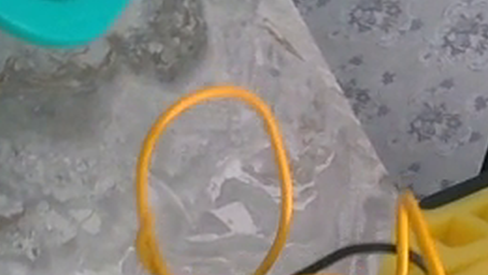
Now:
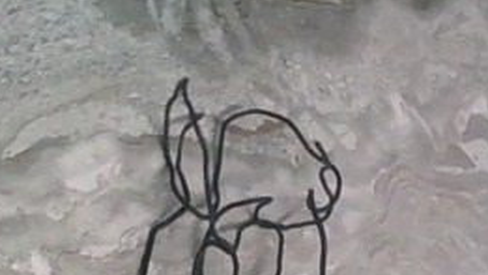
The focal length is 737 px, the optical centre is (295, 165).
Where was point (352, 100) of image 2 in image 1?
[95, 182]
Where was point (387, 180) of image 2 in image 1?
[136, 258]
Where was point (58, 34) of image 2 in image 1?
out of view
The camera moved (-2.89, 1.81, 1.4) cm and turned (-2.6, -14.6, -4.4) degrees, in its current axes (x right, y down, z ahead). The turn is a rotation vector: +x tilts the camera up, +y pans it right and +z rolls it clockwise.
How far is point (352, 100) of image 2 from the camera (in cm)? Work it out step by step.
In image 1: (95, 182)
Lens distortion: small
With the camera's turn undone = (95, 182) rotated by (2.6, 14.6, 4.4) degrees = (288, 141)
Parallax in x = 288 − 352 = -64 px
Pixels from centre = 288 − 295 = -7 px
Depth = (focal length × move right − pixels from centre × move ahead) ÷ parallax = (737 × (-2.89) − (-7) × 1.4) ÷ (-64) = (-2129.93 − (-9.8)) ÷ (-64) = -2120.13 ÷ (-64) = 33.1 cm
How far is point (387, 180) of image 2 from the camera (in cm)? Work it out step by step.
In image 1: (136, 258)
Lens distortion: small
With the camera's turn undone = (136, 258) rotated by (2.6, 14.6, 4.4) degrees = (321, 217)
Parallax in x = 321 − 387 = -66 px
Pixels from centre = 321 − 295 = 26 px
Depth = (focal length × move right − pixels from centre × move ahead) ÷ parallax = (737 × (-2.89) − 26 × 1.4) ÷ (-66) = (-2129.93 − 36.4) ÷ (-66) = -2166.33 ÷ (-66) = 32.8 cm
